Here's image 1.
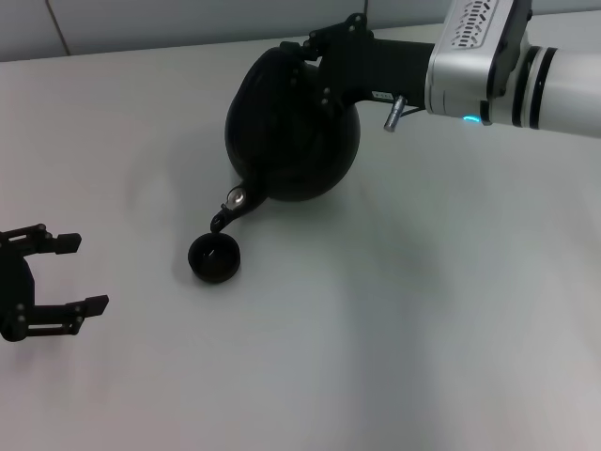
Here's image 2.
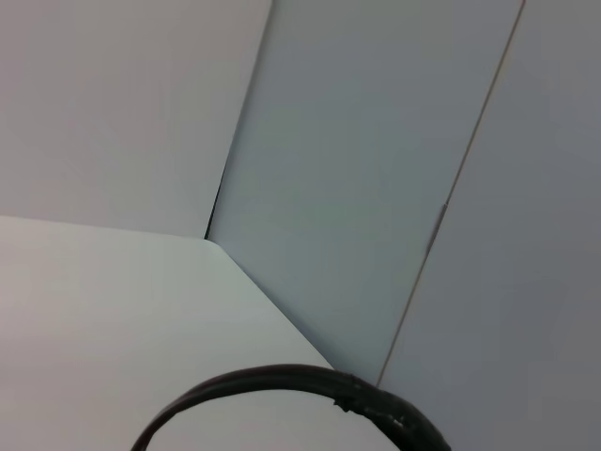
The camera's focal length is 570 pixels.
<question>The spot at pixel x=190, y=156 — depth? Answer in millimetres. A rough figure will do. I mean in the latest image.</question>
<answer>771 millimetres</answer>
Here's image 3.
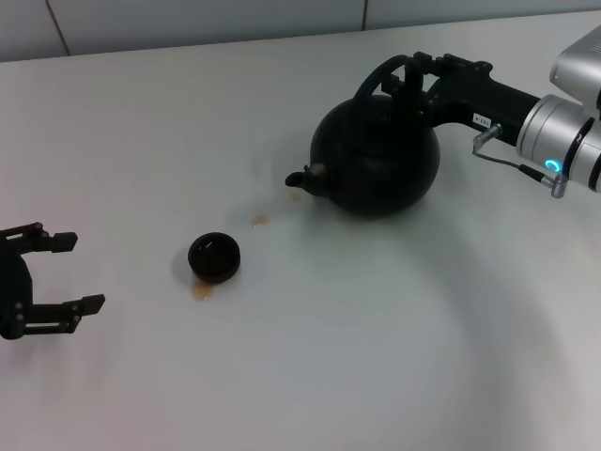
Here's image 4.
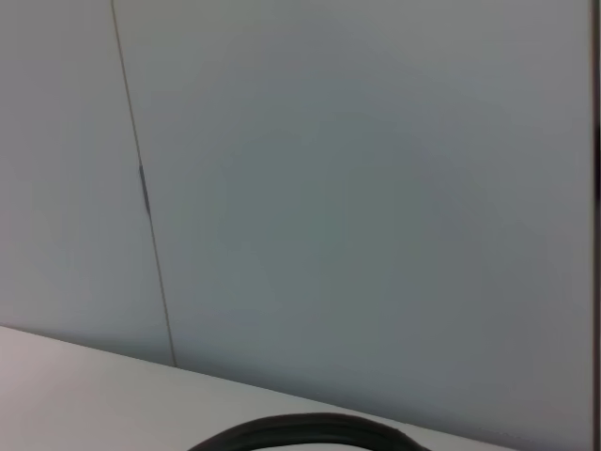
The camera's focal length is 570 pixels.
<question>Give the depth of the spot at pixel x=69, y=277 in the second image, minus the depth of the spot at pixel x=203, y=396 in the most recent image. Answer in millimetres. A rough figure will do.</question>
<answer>80 millimetres</answer>
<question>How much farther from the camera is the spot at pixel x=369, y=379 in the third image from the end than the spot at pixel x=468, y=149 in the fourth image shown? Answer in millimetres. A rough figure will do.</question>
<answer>181 millimetres</answer>
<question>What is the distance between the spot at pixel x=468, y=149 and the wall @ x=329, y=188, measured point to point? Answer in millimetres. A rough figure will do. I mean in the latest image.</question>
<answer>112 millimetres</answer>
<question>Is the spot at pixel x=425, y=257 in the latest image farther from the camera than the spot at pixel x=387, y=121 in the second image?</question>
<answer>nope</answer>
